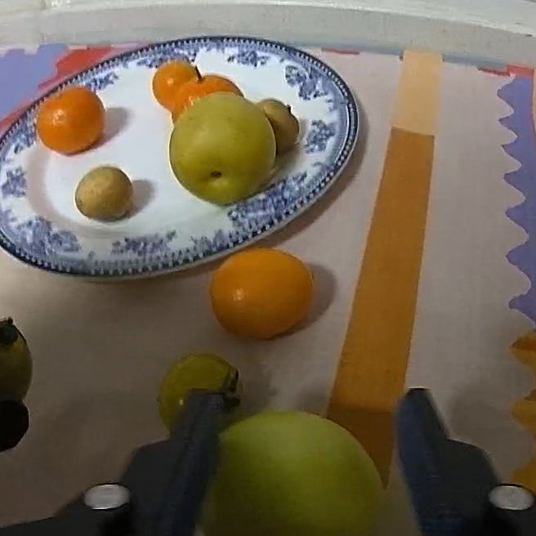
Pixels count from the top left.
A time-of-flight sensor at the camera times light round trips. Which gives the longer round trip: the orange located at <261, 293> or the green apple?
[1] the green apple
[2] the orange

[2]

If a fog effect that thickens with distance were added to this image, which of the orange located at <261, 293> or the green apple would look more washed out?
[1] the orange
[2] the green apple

[1]

